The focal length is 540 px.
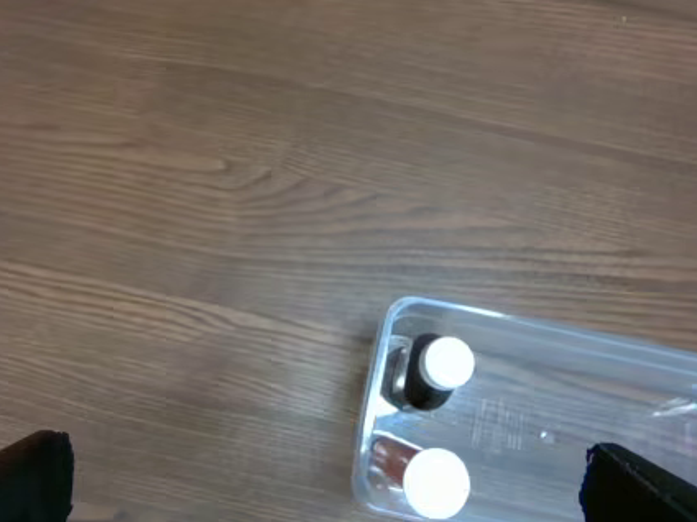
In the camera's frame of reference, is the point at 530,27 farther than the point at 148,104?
Yes

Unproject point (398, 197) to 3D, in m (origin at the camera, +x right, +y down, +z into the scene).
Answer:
(0.042, -0.054, 0.463)

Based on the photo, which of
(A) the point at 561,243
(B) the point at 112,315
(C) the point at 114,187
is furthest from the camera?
(A) the point at 561,243

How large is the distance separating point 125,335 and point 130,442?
0.262 ft

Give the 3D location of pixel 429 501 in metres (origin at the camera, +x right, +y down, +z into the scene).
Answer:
(0.041, 0.122, 0.268)

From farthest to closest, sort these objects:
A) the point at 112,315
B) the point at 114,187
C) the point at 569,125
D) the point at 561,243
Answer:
the point at 569,125, the point at 561,243, the point at 114,187, the point at 112,315

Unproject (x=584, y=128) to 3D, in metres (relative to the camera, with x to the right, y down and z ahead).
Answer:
(0.218, -0.122, 0.505)

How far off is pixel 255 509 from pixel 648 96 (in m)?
0.511

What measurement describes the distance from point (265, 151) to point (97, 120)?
14.6 cm

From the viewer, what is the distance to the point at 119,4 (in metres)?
0.482

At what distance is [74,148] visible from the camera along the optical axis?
0.441 meters

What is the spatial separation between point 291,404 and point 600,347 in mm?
259

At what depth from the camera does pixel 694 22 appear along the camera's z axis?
0.552m

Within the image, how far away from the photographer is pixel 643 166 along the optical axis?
19.73 inches

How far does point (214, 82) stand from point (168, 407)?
281 mm

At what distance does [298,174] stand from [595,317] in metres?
0.279

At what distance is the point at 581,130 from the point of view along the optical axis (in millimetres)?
504

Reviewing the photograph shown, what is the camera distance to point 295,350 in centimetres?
41.8

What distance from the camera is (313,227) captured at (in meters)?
0.447

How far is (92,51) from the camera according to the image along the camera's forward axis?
0.467 meters

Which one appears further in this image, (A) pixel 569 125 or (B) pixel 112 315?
(A) pixel 569 125

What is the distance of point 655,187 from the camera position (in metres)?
0.497
